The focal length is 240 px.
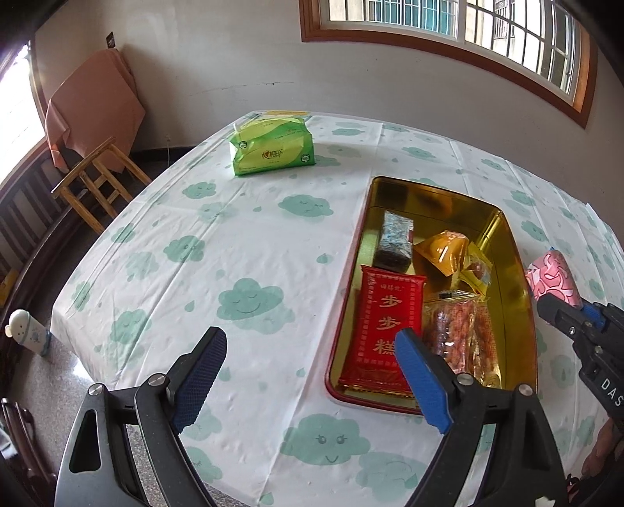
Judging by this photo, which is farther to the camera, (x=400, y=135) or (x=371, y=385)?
(x=400, y=135)

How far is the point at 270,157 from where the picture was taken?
342 mm

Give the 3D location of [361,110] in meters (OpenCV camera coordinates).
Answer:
(0.259, -0.787, 1.028)

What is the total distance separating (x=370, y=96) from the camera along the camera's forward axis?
0.951m

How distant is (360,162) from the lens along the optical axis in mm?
374

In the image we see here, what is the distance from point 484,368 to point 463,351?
0.036 m

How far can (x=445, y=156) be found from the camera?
394 millimetres

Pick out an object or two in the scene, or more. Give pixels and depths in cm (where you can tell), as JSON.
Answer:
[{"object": "wooden chair", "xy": [93, 187]}, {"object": "tin", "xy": [522, 273]}, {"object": "cloud-patterned tablecloth", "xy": [234, 254], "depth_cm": 26.6}, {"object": "green tissue pack", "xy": [273, 150], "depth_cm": 33.8}, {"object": "red pack", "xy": [386, 324], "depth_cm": 17.5}, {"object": "orange pouch", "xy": [443, 252], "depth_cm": 21.2}]

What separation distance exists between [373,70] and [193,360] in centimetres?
127.1

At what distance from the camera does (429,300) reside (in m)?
0.206

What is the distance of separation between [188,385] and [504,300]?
288mm

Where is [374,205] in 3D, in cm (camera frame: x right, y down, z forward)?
(7.9, -7.4, 28.5)

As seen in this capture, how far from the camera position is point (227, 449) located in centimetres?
14.5

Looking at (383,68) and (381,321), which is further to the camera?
(383,68)

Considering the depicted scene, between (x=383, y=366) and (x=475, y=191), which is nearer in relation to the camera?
(x=383, y=366)

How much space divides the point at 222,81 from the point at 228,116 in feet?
0.861

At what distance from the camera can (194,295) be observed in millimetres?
235

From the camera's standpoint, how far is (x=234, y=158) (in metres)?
0.339
